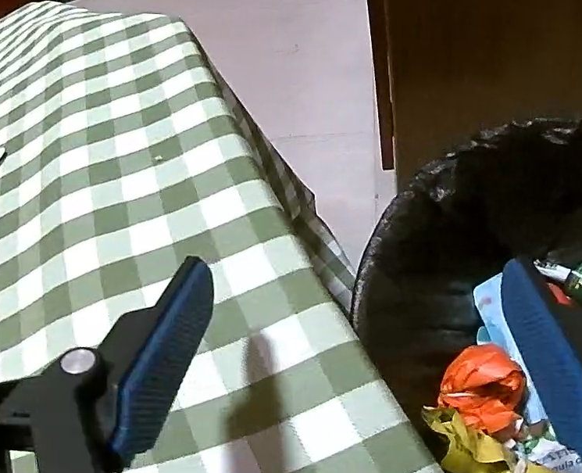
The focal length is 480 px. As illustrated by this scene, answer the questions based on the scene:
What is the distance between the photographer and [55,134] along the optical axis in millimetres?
218

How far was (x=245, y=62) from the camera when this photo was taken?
1240 mm

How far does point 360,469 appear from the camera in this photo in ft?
0.386

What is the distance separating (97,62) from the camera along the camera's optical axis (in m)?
0.251

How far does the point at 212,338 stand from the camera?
0.482ft

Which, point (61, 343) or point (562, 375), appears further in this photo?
point (61, 343)

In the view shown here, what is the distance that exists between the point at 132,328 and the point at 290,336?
6.0cm

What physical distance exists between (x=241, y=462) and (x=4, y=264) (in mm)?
132

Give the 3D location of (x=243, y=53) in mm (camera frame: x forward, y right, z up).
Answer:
(1267, -141, 499)

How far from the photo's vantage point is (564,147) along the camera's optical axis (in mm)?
233

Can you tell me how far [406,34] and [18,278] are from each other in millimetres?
536

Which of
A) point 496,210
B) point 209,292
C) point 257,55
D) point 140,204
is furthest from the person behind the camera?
point 257,55

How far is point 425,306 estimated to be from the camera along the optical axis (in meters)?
0.237

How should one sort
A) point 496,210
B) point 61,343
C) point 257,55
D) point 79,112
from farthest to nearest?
1. point 257,55
2. point 496,210
3. point 79,112
4. point 61,343

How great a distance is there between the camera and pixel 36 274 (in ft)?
0.569

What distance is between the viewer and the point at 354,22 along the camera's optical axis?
4.109 ft

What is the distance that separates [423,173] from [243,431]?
15.9 cm

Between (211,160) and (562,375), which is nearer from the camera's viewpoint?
(562,375)

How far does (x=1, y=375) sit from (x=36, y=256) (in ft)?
0.169

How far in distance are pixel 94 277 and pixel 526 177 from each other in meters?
0.225

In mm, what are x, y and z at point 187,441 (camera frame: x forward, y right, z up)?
(130, -31, -60)

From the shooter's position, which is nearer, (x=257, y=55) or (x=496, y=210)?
(x=496, y=210)

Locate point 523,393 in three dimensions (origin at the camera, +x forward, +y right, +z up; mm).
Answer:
(217, 113, -85)
